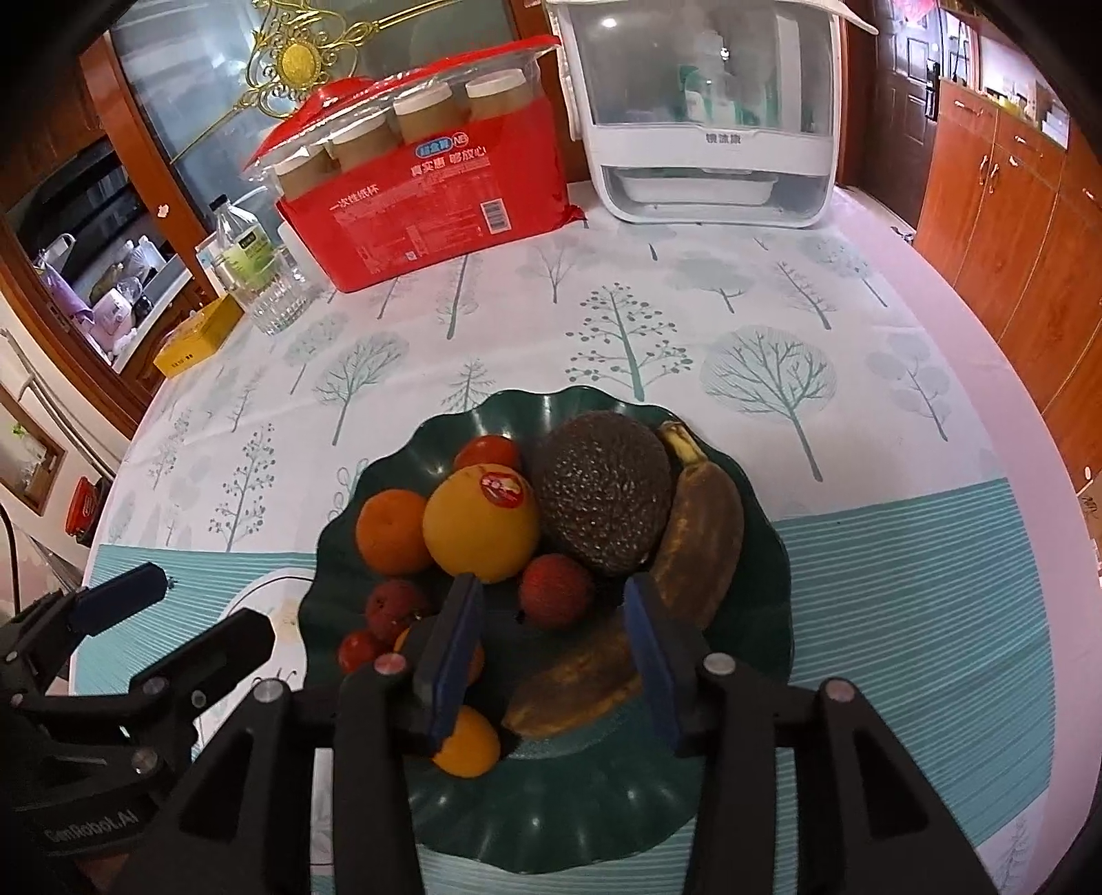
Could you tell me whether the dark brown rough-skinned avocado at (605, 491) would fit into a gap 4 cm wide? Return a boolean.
False
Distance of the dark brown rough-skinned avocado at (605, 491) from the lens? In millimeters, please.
Around 164 mm.
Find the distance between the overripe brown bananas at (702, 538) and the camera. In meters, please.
Around 0.161 m.
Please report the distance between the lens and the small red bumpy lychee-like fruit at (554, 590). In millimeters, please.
Around 166 mm.
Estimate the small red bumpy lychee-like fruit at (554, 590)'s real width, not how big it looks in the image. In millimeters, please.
Around 32 mm.
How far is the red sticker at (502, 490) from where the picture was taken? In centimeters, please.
Around 17.6 cm.
